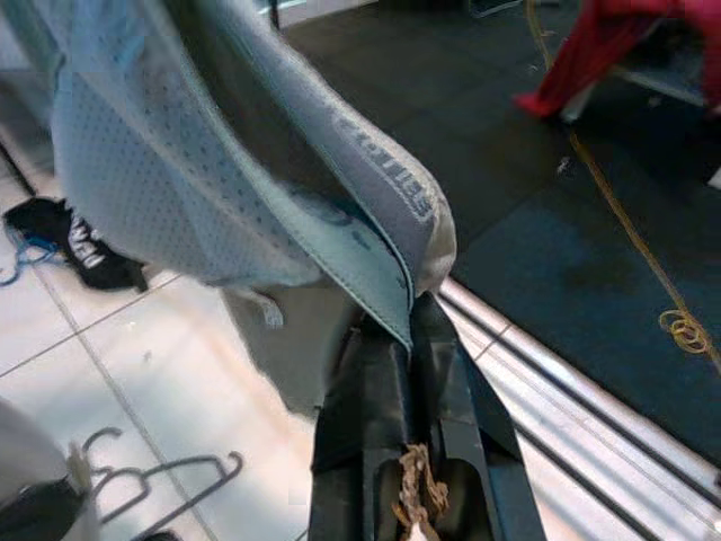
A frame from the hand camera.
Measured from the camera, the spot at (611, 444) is 0.75 metres away.
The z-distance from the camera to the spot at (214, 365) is 0.83 metres.
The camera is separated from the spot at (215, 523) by 0.66 metres.
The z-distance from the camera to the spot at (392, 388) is 0.07 metres.
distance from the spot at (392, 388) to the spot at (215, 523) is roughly 0.73 metres
